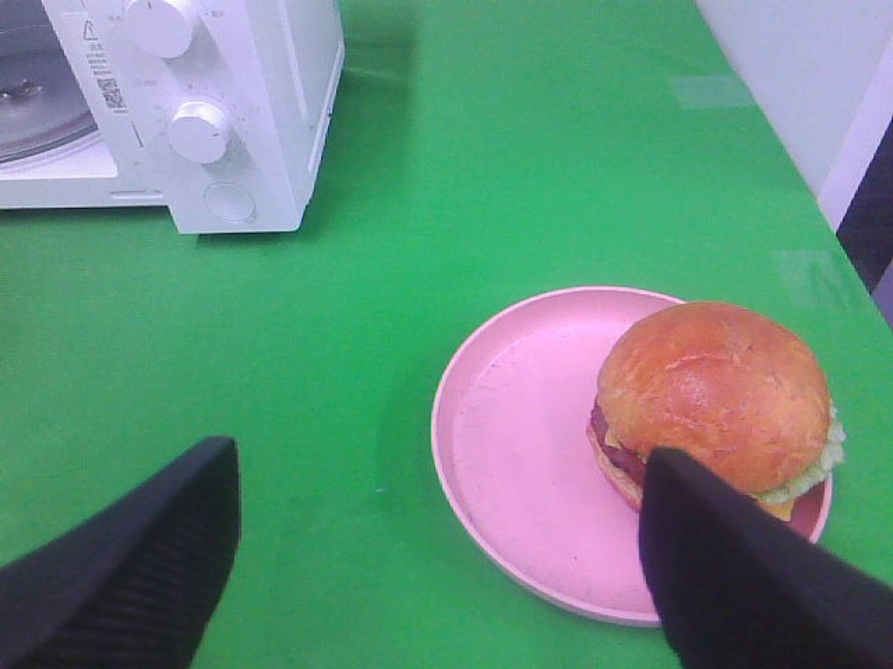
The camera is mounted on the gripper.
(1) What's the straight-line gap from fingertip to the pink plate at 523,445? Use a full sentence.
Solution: From the fingertips, the distance to the pink plate at 523,445 comes to 280 mm.
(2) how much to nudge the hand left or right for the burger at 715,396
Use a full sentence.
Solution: Lining my fingers up with the burger at 715,396 takes a sideways move of 113 mm to the right.
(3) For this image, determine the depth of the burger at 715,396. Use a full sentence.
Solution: From the look of it, the burger at 715,396 is 288 mm from the camera.
